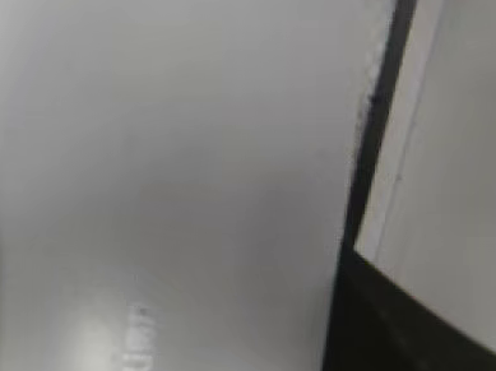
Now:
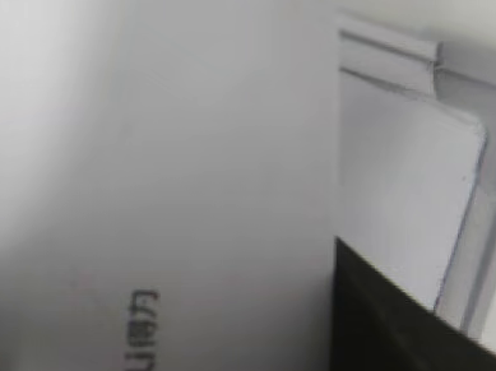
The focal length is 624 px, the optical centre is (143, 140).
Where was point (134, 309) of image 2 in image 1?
moved
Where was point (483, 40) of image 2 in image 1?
out of view
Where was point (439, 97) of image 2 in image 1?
out of view
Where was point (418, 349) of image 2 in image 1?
on the gripper
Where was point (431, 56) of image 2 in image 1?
out of view
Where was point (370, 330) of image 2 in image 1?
on the gripper
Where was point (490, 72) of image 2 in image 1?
out of view
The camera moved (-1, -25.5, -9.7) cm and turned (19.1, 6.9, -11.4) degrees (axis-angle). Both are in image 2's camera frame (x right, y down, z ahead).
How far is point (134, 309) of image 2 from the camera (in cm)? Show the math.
Match in image 1: it moved, so can't triangulate
Depth by eye ≈ 9.4 cm
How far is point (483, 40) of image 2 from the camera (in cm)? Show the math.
Match in image 1: out of view, so can't triangulate
Depth by eye ≈ 22.6 cm
